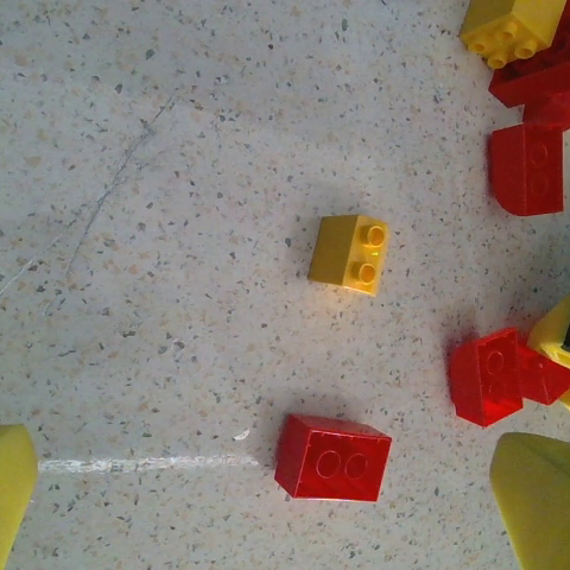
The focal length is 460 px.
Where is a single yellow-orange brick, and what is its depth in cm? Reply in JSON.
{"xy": [350, 252], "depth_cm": 19.5}
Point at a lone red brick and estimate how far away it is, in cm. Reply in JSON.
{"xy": [334, 457], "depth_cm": 20.9}
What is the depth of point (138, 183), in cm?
18.4
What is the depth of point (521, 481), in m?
0.083
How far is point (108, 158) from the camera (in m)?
0.179
